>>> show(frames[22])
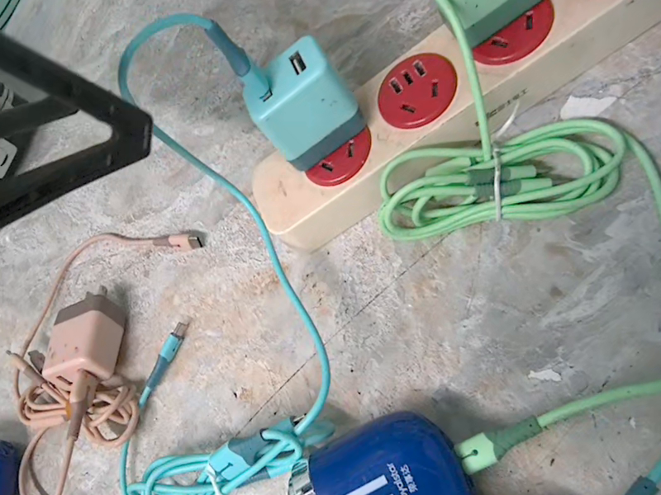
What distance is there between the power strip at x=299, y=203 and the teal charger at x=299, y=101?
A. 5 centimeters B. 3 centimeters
A.
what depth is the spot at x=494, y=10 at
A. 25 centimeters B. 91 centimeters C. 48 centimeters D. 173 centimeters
A.
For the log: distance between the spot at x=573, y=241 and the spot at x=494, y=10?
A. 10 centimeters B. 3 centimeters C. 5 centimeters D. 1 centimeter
A.
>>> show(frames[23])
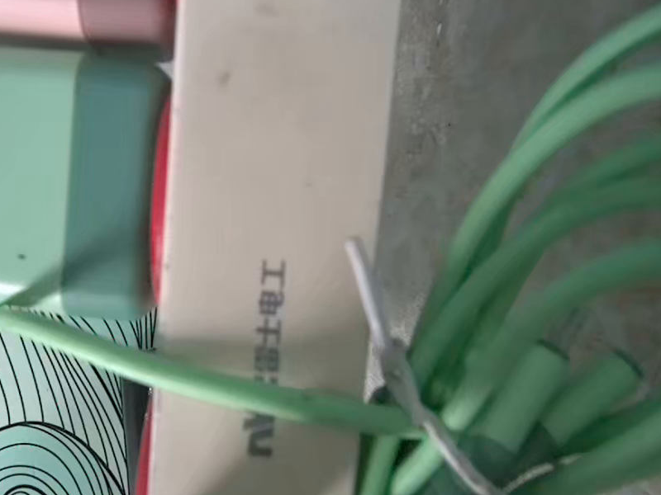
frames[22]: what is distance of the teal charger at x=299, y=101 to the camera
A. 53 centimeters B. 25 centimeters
B.
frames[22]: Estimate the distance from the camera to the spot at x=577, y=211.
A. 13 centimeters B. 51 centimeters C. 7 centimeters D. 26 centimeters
D.
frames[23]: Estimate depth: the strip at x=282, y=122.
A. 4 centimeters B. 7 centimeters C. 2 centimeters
B.
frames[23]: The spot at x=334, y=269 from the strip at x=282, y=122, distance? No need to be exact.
2 centimeters
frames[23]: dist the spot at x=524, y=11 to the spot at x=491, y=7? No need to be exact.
1 centimeter
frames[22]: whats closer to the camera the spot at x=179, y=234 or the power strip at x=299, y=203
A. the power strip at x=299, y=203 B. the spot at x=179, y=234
A.
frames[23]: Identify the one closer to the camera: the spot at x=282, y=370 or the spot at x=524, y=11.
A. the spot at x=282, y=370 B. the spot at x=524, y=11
A.
